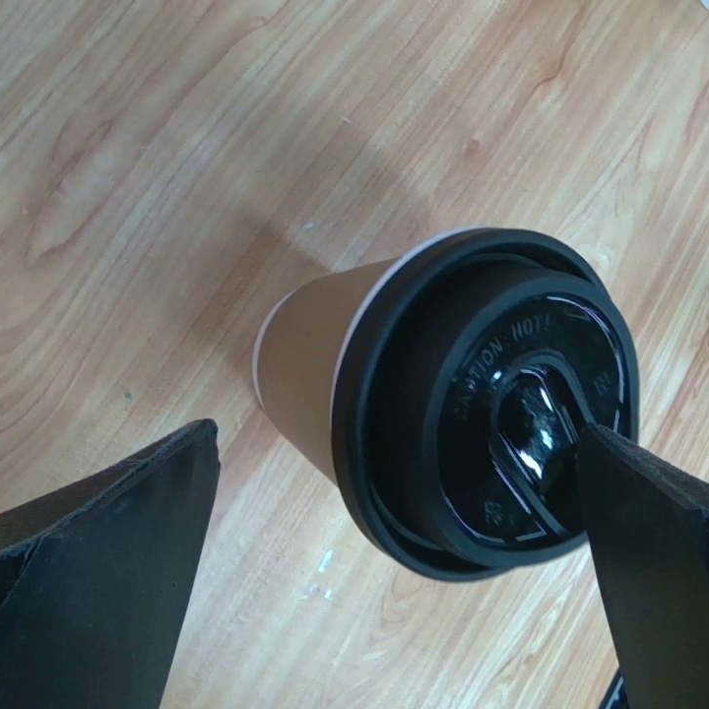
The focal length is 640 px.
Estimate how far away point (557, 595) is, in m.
0.327
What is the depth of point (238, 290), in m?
0.219
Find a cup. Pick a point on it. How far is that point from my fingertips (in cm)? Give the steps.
Where the fingertips would meet: pixel (396, 442), depth ≈ 14.9 cm
Cup: pixel (445, 357), depth ≈ 13.4 cm
Forward = object depth - fingertip depth = 13.4 - 14.9 = -1.5 cm
Right of the fingertips ≈ 1.0 cm
Down from the fingertips ≈ -2.0 cm
Distance = √(forward² + right² + down²) = √((-1.5)² + 1.0² + (-2.0)²) = 2.7 cm
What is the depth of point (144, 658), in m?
0.106
